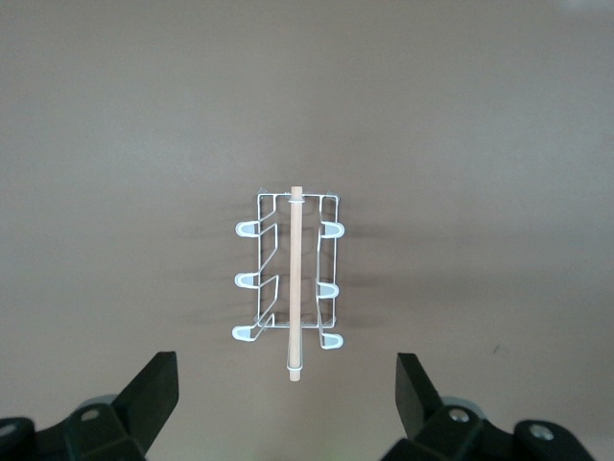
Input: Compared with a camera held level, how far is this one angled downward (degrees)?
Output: 83 degrees.
